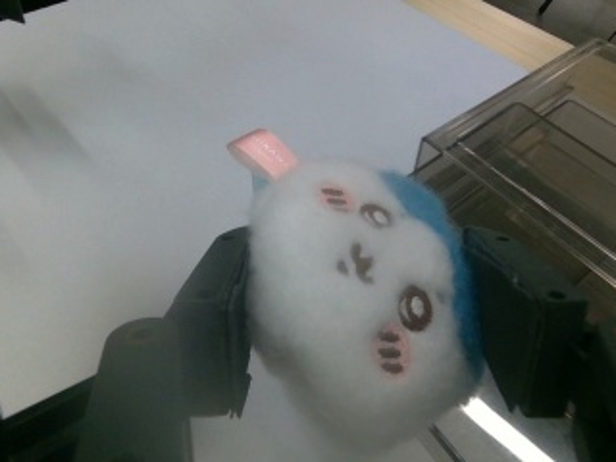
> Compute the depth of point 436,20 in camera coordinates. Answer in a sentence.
That's 41.0 cm.
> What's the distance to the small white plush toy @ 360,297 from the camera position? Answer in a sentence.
It's 8.0 cm away.
